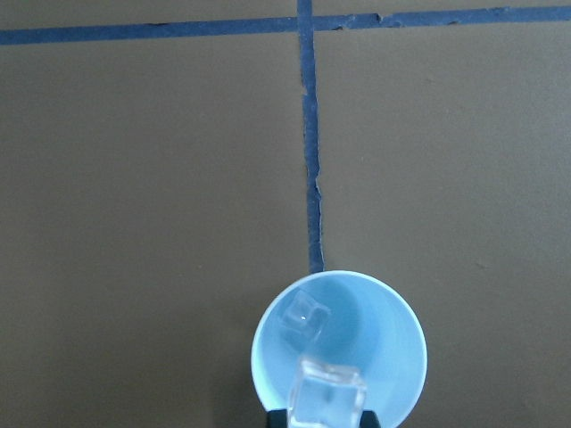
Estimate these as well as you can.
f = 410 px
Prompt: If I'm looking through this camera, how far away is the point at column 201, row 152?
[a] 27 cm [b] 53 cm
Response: [a]

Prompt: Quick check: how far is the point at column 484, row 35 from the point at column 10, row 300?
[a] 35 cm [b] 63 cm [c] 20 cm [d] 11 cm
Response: [a]

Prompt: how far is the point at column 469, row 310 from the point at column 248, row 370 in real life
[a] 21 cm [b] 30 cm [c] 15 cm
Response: [c]

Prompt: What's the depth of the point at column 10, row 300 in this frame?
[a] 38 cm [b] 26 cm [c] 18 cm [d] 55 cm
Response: [b]

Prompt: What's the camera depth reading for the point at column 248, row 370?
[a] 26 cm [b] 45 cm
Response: [a]

